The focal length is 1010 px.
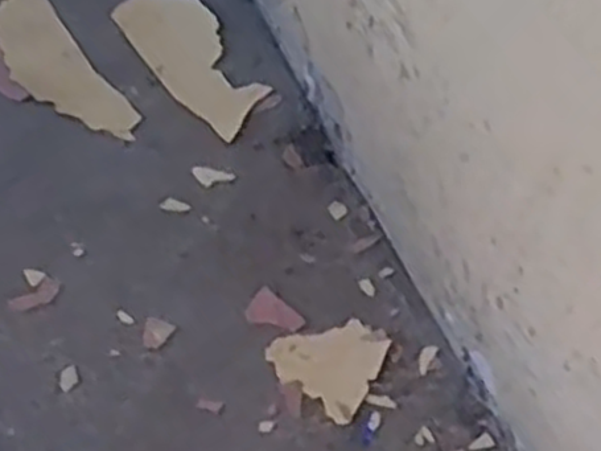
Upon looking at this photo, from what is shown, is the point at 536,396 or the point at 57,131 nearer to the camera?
the point at 536,396

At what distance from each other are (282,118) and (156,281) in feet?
0.646

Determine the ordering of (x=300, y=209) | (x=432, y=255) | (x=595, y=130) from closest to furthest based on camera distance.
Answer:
(x=595, y=130) < (x=432, y=255) < (x=300, y=209)

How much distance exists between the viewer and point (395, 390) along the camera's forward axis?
760mm

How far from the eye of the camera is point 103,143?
896 millimetres

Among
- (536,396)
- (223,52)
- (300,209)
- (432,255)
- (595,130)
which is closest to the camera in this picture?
(595,130)

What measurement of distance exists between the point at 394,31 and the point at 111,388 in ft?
1.096

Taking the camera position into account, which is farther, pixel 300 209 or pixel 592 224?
pixel 300 209

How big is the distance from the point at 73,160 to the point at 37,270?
11.9cm

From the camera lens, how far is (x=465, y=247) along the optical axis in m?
0.708

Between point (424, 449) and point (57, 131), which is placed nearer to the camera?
point (424, 449)

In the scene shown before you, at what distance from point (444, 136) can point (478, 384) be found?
19.6cm

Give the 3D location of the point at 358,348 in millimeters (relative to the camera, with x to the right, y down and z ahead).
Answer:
(45, 95, 780)

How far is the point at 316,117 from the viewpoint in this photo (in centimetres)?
90.1

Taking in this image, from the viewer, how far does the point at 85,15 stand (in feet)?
3.548

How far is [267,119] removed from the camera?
2.995 feet

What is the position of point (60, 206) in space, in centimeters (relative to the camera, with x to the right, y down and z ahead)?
(-20.6, -1.6, 86.3)

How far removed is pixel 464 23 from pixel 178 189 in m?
0.334

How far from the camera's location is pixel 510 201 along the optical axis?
0.620m

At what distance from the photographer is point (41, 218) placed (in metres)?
0.861

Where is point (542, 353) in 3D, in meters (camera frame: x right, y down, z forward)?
(0.153, 0.081, 0.641)

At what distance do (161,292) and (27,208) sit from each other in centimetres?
15.8

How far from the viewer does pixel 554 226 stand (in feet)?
1.913
